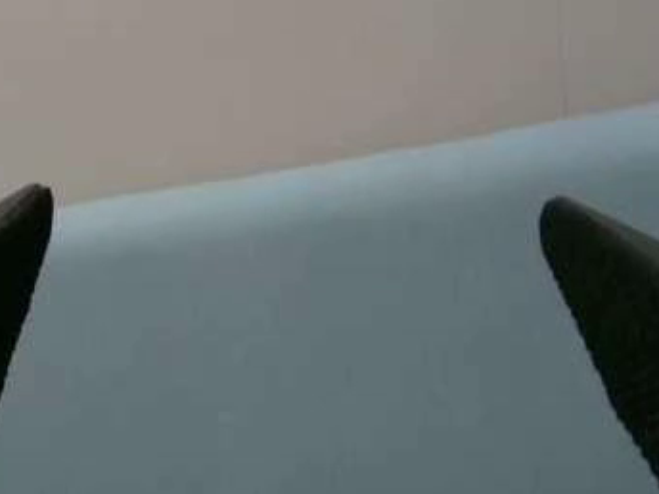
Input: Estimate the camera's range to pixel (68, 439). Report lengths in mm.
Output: ~822 millimetres
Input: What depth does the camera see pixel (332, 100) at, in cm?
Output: ~81.4 centimetres
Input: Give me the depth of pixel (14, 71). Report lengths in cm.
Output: ~88.4 centimetres
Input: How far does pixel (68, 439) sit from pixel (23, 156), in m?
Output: ~0.338 metres
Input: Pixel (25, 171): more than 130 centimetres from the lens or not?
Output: No
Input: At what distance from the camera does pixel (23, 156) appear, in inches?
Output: ~35.8 inches
